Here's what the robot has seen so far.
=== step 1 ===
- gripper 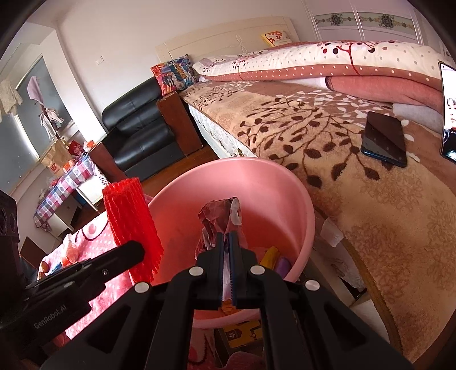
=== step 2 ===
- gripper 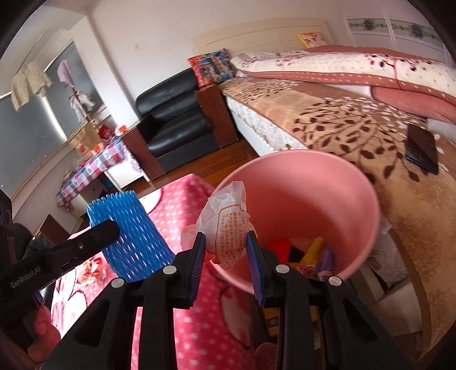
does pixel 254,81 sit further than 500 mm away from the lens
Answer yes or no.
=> yes
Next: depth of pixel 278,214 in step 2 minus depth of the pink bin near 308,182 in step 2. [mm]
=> 51
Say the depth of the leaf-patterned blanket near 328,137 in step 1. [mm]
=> 238
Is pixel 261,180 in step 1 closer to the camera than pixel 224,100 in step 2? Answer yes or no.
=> yes
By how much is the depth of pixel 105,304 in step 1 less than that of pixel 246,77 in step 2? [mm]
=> 1047
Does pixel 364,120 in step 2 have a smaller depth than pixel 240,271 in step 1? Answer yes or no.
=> no
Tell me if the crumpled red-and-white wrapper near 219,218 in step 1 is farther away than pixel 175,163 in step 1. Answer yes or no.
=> no
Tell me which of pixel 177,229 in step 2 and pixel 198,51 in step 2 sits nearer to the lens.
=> pixel 177,229 in step 2
